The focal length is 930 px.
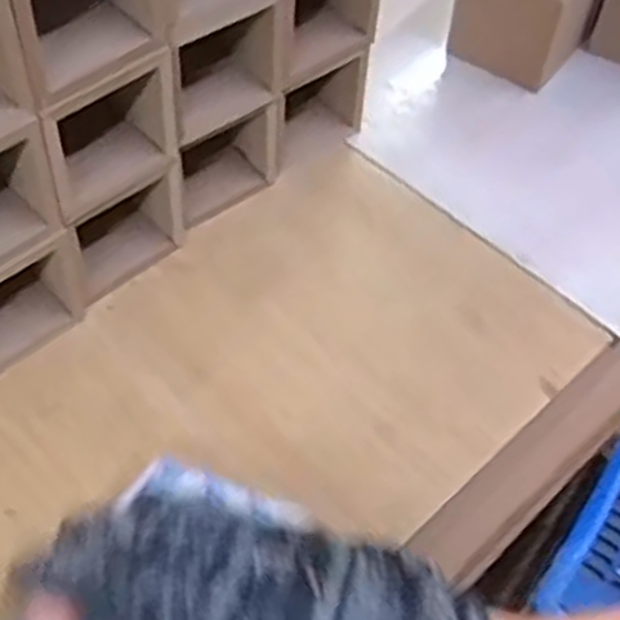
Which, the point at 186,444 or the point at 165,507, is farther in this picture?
the point at 186,444

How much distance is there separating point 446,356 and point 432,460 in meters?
0.054

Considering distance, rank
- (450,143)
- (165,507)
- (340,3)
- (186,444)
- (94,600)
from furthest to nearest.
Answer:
1. (450,143)
2. (340,3)
3. (186,444)
4. (165,507)
5. (94,600)

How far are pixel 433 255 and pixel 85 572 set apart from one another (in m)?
0.252

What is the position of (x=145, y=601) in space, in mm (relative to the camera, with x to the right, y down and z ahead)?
(-47, 83, 262)

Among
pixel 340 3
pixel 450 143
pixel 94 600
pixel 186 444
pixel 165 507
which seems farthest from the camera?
pixel 450 143

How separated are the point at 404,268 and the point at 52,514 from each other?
200 mm

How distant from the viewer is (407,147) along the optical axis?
0.515 meters

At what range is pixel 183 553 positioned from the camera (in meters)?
0.281

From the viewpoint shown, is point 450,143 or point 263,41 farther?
point 450,143

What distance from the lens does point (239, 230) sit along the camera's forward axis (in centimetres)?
46.5

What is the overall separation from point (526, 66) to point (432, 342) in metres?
0.193

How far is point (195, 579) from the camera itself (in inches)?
10.73

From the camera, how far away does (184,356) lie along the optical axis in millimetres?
417

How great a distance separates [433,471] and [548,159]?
202 mm

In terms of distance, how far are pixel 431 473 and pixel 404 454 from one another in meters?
0.014

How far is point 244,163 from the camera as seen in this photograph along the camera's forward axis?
0.479 metres

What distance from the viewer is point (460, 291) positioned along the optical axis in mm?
446

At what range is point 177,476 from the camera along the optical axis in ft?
1.095

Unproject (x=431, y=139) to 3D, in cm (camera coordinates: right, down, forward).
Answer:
(6.7, -9.5, 52.0)

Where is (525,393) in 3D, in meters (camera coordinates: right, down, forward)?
(0.096, 0.037, 0.418)

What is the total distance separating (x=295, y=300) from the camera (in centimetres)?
44.1
